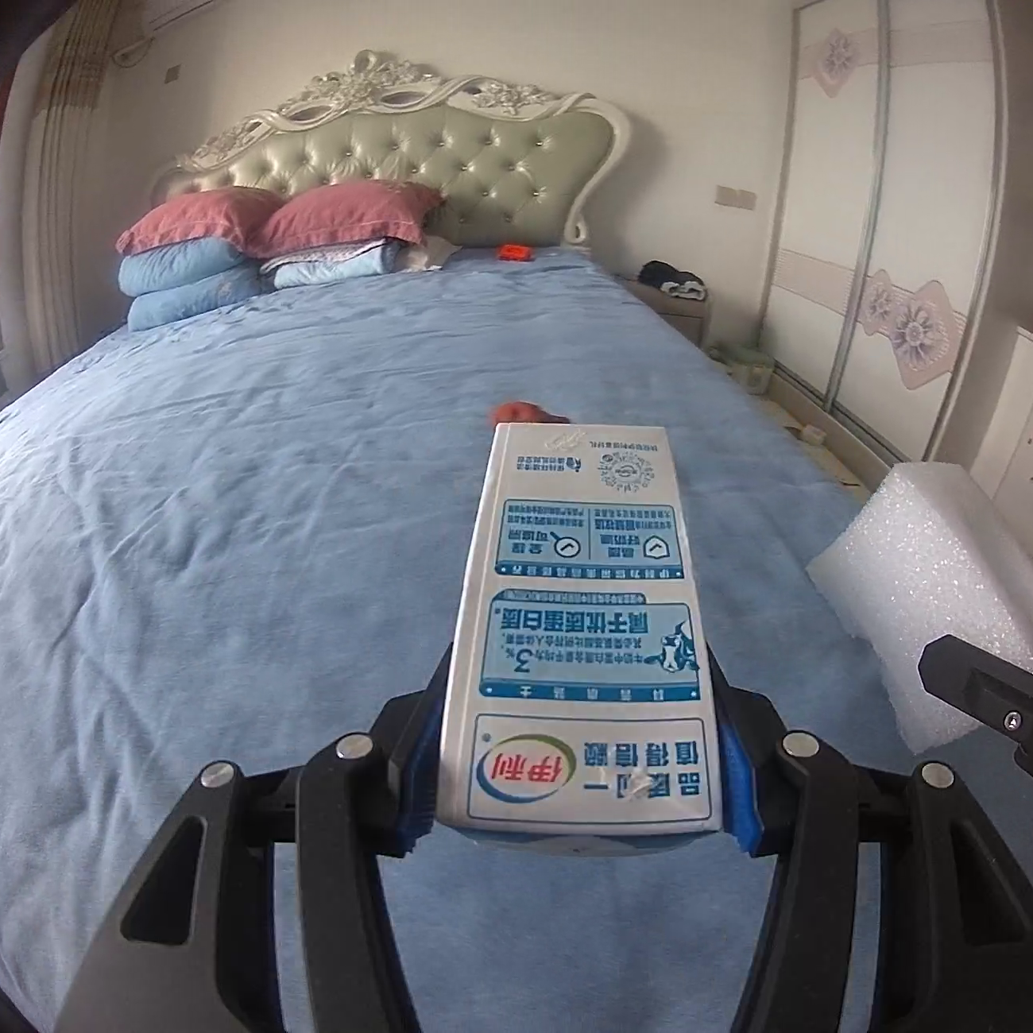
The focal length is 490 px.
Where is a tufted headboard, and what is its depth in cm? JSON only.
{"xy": [515, 159], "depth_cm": 145.2}
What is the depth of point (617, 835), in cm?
7.1
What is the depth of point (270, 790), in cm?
6.6
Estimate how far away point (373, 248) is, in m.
1.226
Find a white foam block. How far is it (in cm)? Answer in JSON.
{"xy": [930, 561], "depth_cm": 11.6}
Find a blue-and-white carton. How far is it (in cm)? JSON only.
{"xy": [581, 715], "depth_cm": 8.5}
